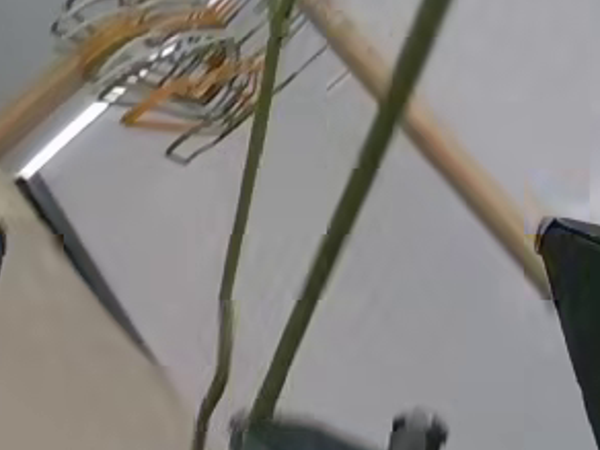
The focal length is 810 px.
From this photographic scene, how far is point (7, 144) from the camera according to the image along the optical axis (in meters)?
0.830

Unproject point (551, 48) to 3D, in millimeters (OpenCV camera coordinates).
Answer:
(281, -201, 952)

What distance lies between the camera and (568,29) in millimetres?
951

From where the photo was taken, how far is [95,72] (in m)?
0.758

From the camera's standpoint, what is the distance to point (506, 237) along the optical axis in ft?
2.476

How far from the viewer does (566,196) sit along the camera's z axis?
929 mm

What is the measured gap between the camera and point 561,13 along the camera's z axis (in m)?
0.953

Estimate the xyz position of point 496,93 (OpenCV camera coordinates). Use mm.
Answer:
(221, -151, 957)

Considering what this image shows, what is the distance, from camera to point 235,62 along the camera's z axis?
2.566 ft

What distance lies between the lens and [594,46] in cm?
94.5

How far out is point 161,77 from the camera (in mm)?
771
